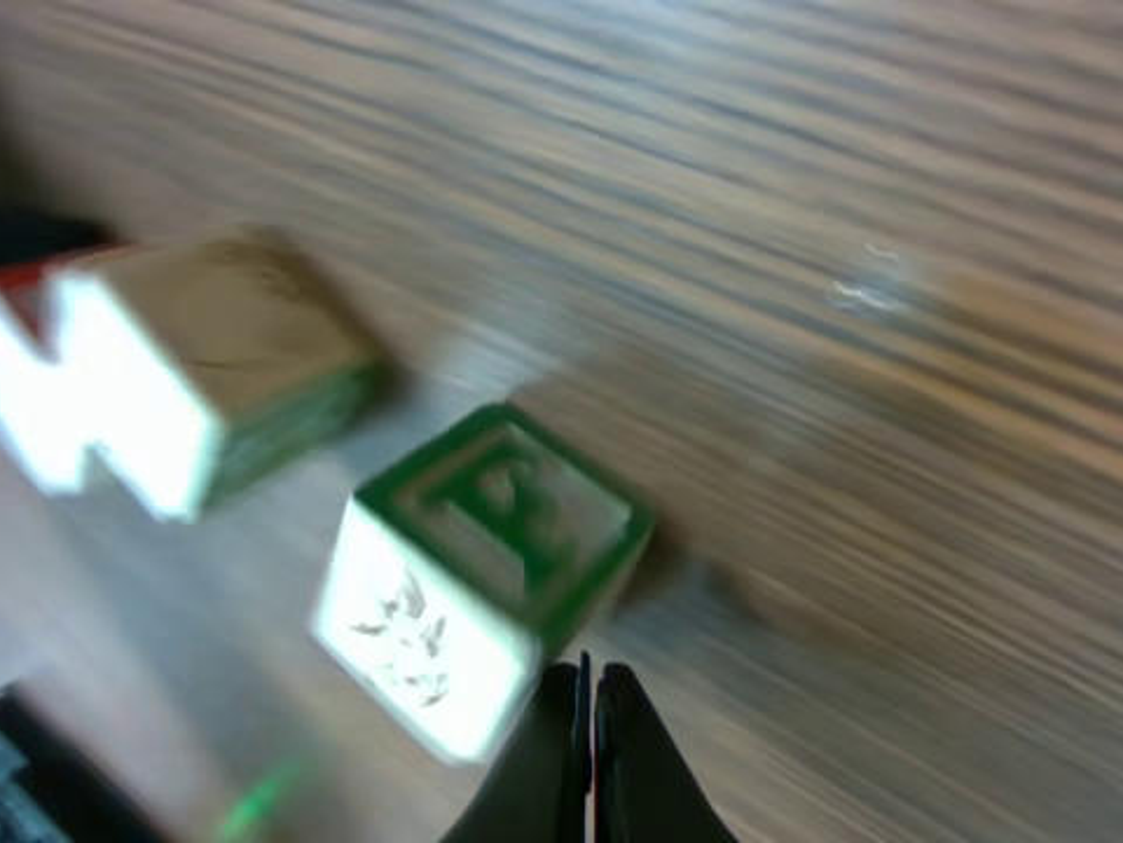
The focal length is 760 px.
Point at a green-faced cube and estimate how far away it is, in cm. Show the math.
Pixel: (497, 530)
Edge pixels: (371, 687), (564, 445)
Span in pixels = sqrt((564 - 371)^2 + (687 - 445)^2) = 310 px
Real span: about 4.0 cm
Distance = focal length * real span / span in pixels = 760 * 4.0 / 310 = 9.8 cm
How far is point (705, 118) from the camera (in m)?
0.08
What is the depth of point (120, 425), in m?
0.11
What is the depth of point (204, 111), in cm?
11.9
